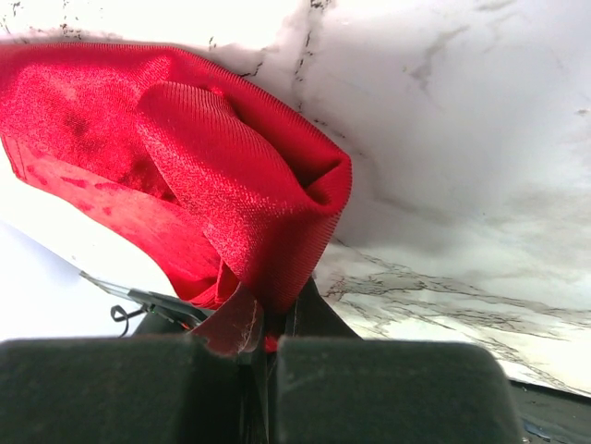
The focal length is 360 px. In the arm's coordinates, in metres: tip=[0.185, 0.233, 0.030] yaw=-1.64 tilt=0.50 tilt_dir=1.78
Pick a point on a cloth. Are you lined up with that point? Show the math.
Cloth: at (162, 145)
Where the gripper would land: (303, 237)
Offset right in the image ≈ -0.023 m
Offset up in the image ≈ 0.074 m
Image right, in the arm's axes = (cos(yaw), sin(yaw)) = (cos(-1.64), sin(-1.64)) = (-0.069, -0.998)
Image up, in the arm's axes = (-sin(yaw), cos(yaw)) = (0.998, -0.069)
Move = offset right × image right + offset up × image up = -0.023 × (-0.069, -0.998) + 0.074 × (0.998, -0.069) = (0.075, 0.018) m
Target = tip + move = (0.185, 0.233) + (0.075, 0.018) = (0.260, 0.251) m
Length of the move = √(0.075² + 0.018²) = 0.077 m
Lined up (within 0.02 m)? 0.077 ≥ 0.02, so no
